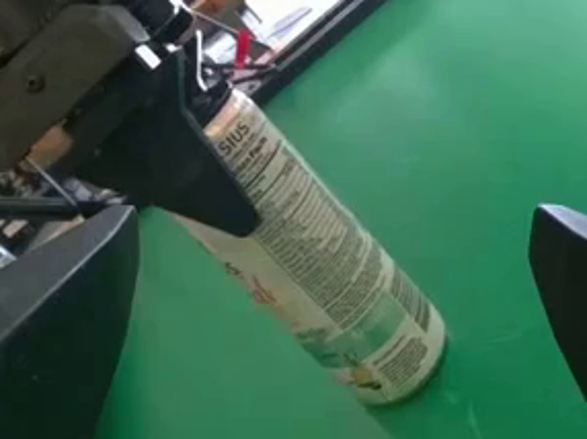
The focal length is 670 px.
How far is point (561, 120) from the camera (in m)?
0.399
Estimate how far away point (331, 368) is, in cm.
30.6
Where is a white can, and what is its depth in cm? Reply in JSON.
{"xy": [312, 265], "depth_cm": 27.6}
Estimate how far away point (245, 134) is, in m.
0.257
